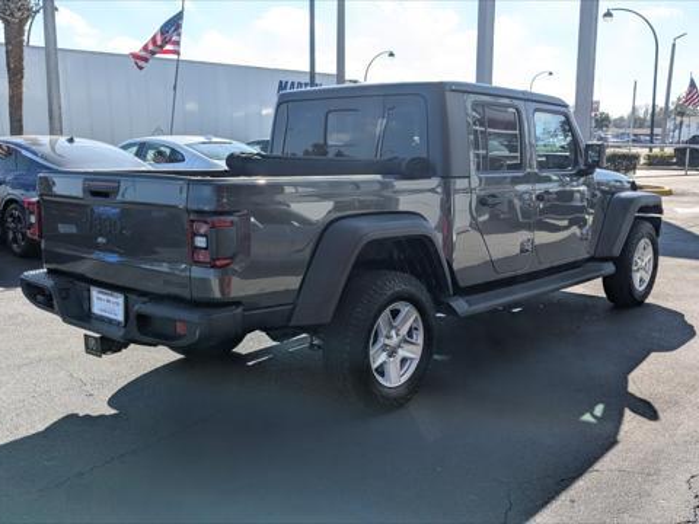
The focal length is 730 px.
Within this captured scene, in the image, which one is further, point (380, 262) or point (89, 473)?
point (380, 262)

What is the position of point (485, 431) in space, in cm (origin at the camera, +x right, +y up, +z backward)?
(75, -93, -401)

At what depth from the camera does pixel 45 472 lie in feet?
11.6

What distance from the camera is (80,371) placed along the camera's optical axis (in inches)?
197

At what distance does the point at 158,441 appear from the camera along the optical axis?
3.90m

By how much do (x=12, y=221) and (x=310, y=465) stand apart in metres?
6.89

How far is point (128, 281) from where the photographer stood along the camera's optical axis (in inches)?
152

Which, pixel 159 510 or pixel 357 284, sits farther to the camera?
pixel 357 284

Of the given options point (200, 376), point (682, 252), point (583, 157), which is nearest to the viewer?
point (200, 376)

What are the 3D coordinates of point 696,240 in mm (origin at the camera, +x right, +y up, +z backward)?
(5278, 321, -11133)

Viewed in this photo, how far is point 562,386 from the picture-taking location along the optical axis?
4723mm

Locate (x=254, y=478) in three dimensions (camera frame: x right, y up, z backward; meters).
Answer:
(-0.45, -1.03, -3.49)

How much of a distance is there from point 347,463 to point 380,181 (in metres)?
1.52

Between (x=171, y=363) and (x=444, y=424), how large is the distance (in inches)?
82.3

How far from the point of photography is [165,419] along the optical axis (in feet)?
13.8

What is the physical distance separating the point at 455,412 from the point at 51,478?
2192 mm

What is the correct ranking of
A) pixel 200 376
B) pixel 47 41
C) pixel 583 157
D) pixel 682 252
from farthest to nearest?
pixel 47 41
pixel 682 252
pixel 583 157
pixel 200 376

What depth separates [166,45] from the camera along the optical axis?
1984 centimetres

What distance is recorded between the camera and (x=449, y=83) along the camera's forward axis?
15.3 feet

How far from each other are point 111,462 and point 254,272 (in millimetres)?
1193

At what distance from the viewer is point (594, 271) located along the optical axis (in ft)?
20.2

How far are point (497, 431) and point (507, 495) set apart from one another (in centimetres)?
72

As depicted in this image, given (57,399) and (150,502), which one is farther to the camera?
(57,399)
